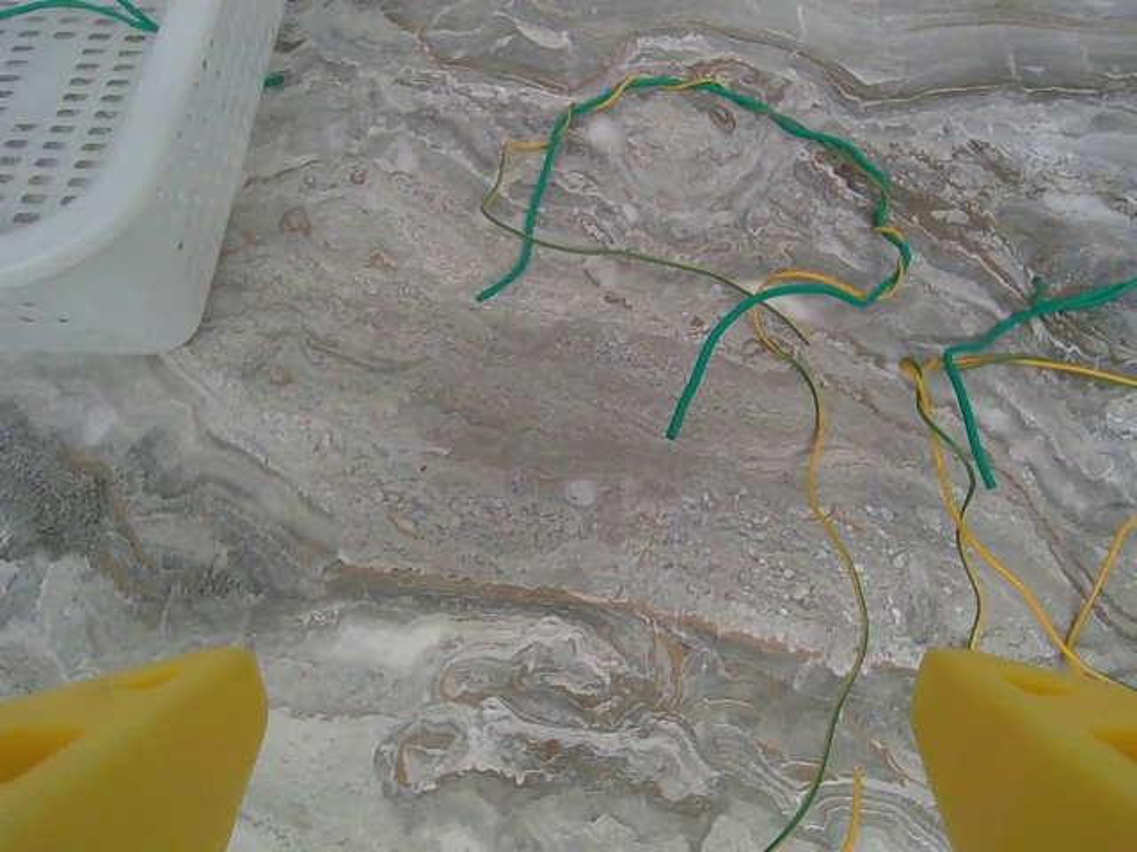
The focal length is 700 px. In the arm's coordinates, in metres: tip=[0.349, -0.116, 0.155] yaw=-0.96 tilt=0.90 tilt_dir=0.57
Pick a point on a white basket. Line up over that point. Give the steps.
White basket: at (125, 123)
Spot straight below the gripper: (562, 732)
Gap right in the picture ≈ -0.112 m
Gap up in the picture ≈ 0.132 m
Picture right, in the arm's axes = (cos(yaw), sin(yaw)) = (cos(-0.96), sin(-0.96)) = (0.574, -0.819)
Picture up, in the arm's axes = (-sin(yaw), cos(yaw)) = (0.819, 0.574)
Move = gap right × picture right + gap up × picture up = -0.112 × (0.574, -0.819) + 0.132 × (0.819, 0.574) = (0.044, 0.167) m
Target = tip + move = (0.349, -0.116) + (0.044, 0.167) = (0.393, 0.051) m
Length of the move = √(0.044² + 0.167²) = 0.173 m
Lined up to begin with (within 0.02 m)? 0.173 ≥ 0.02, so no
